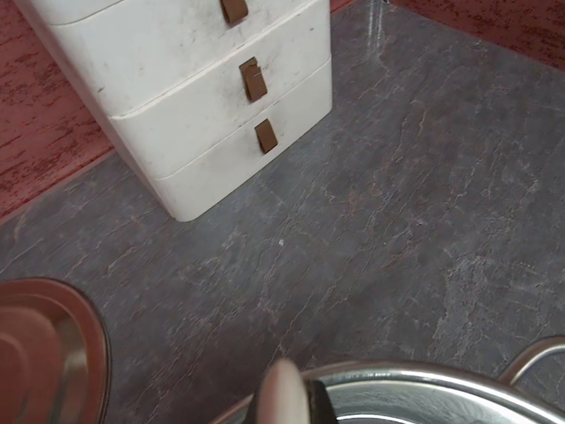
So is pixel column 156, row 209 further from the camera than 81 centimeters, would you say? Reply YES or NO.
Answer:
NO
